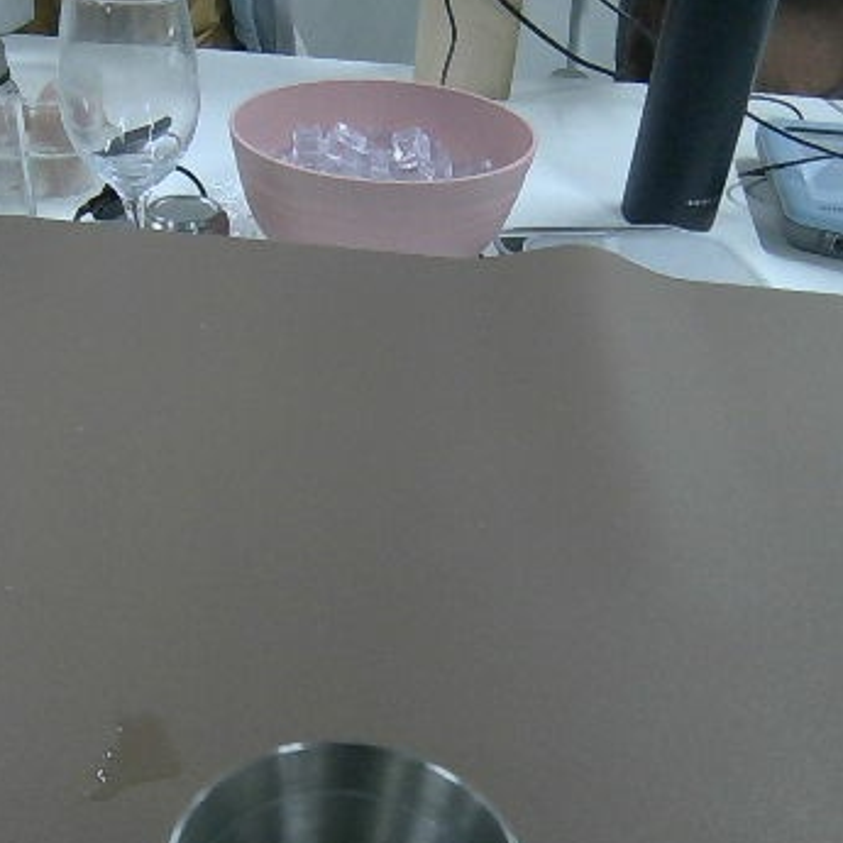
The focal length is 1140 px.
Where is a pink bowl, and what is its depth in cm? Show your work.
Location: (448, 218)
Edge pixels: (235, 150), (524, 178)
Span in pixels = √((524 − 235)² + (178 − 150)²) = 290 px
True span ≈ 17.4 cm
Distance from the camera = focal length × true span ÷ span in pixels = 1140 × 17.4 ÷ 290 = 68.4 cm
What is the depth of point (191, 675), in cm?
33.5
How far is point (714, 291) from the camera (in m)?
0.542
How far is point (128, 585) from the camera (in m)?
0.365
